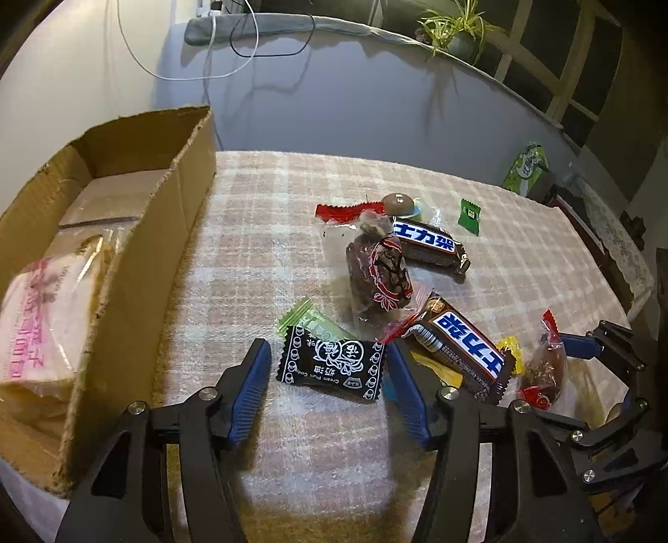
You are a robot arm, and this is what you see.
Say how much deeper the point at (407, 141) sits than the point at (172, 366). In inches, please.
~21.7 in
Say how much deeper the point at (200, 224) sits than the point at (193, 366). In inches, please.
~2.2 in
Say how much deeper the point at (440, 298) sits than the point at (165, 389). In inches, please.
~1.5 in
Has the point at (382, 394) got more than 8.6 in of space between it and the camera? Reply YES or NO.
NO
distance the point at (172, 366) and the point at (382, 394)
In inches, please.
~4.2 in
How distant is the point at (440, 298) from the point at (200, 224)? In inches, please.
~6.5 in
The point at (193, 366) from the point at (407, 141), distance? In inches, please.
~30.0 in
